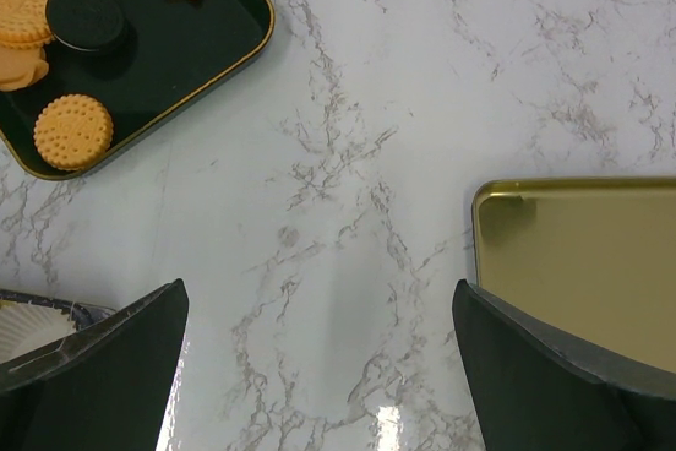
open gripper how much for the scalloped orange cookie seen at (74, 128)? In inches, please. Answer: 1.9 in
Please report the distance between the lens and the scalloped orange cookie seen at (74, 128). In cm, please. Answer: 29.2 cm
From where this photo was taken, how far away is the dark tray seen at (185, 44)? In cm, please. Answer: 31.6 cm
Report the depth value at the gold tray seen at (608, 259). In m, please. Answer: 0.283 m
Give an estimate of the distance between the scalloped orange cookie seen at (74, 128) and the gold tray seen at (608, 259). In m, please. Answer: 0.333 m
